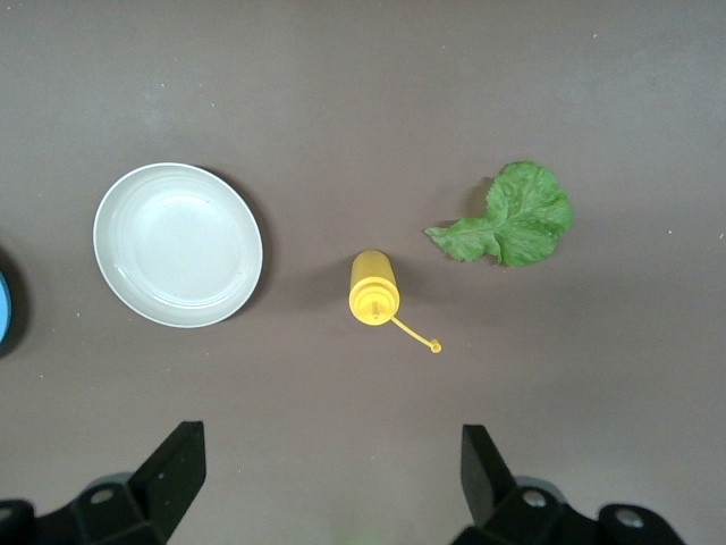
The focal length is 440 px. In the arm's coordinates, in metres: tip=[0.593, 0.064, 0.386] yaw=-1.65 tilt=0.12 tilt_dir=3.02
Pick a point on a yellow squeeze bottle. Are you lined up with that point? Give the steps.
Yellow squeeze bottle: pixel (374, 300)
Spot straight below the gripper: (355, 249)
Error right in the image ≈ 0.020 m
Error up in the image ≈ -0.019 m
Image right, in the arm's axes = (cos(yaw), sin(yaw)) = (cos(-1.65), sin(-1.65)) = (-0.079, -0.997)
Image up, in the arm's axes = (-sin(yaw), cos(yaw)) = (0.997, -0.079)
Move = error right * image right + error up * image up = 0.020 * (-0.079, -0.997) + (-0.019) * (0.997, -0.079) = (-0.021, -0.018) m
Target = tip + move = (0.593, 0.064) + (-0.021, -0.018) = (0.572, 0.046) m
Length of the move = sqrt((-0.021)^2 + (-0.018)^2) = 0.028 m
Lined up (within 0.02 m)? 0.028 >= 0.02, so no
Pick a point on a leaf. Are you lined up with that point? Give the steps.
Leaf: pixel (528, 216)
Spot straight below the gripper: (355, 249)
Error right in the image ≈ 0.205 m
Error up in the image ≈ 0.041 m
Image right, in the arm's axes = (cos(yaw), sin(yaw)) = (cos(-1.65), sin(-1.65)) = (-0.079, -0.997)
Image up, in the arm's axes = (-sin(yaw), cos(yaw)) = (0.997, -0.079)
Move = error right * image right + error up * image up = 0.205 * (-0.079, -0.997) + 0.041 * (0.997, -0.079) = (0.025, -0.208) m
Target = tip + move = (0.593, 0.064) + (0.025, -0.208) = (0.618, -0.144) m
Length of the move = sqrt(0.025^2 + (-0.208)^2) = 0.209 m
Lined up (within 0.02 m)? 0.209 >= 0.02, so no
